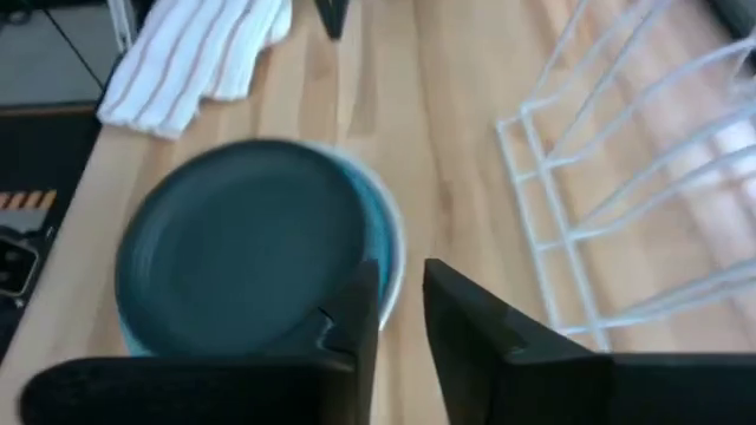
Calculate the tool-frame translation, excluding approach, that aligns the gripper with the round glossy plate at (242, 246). Left by 12.1 centimeters, down by 8.4 centimeters
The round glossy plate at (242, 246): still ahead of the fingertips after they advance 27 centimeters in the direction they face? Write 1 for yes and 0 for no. 0
